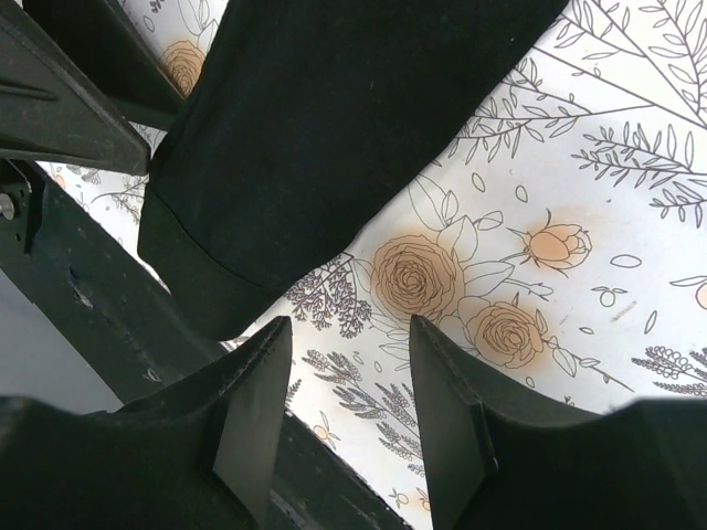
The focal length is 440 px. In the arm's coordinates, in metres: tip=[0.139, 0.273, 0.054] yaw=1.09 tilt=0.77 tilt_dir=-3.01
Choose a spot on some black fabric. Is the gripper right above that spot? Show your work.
Black fabric: at (323, 104)
Where the gripper would land: (398, 293)
Gap right in the image ≈ -0.023 m
Gap up in the image ≈ 0.074 m
Image right, in the arm's axes = (cos(yaw), sin(yaw)) = (cos(1.09), sin(1.09)) = (0.462, 0.887)
Image up, in the arm's axes = (-sin(yaw), cos(yaw)) = (-0.887, 0.462)
Move = gap right * image right + gap up * image up = -0.023 * (0.462, 0.887) + 0.074 * (-0.887, 0.462) = (-0.076, 0.014) m
Goal = tip + move = (0.139, 0.273) + (-0.076, 0.014) = (0.063, 0.287) m
Length of the move = sqrt((-0.076)^2 + 0.014^2) = 0.077 m
Lined up (within 0.02 m)? 0.077 >= 0.02, so no
